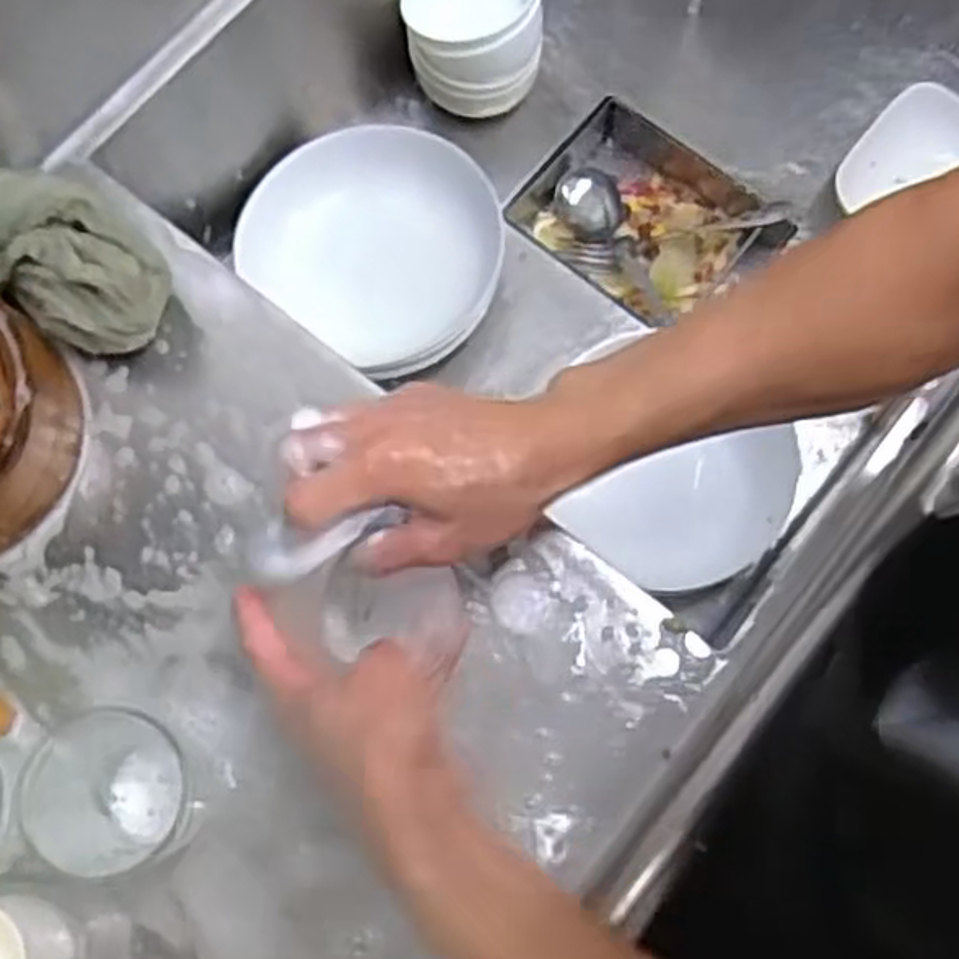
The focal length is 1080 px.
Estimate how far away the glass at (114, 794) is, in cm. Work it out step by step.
Edge pixels: (103, 706), (103, 883)
Real size ≈ 8.9 cm
Apparent size = 883 − 706 = 177 px
Depth = focal length × real size / apparent size = 1080 × 8.9 / 177 = 54.3 cm
